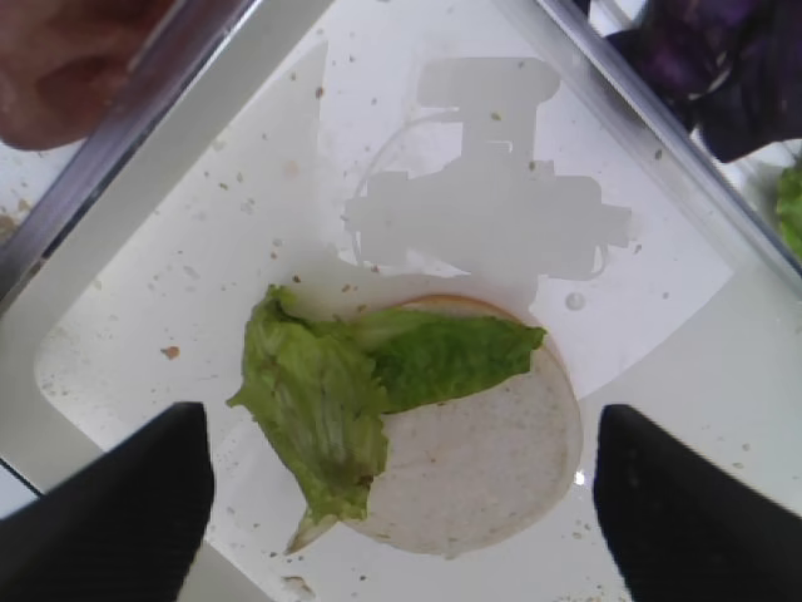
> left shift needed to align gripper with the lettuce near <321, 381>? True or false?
True
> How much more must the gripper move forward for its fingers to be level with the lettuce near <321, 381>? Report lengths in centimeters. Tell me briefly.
Estimated 5.3 cm.
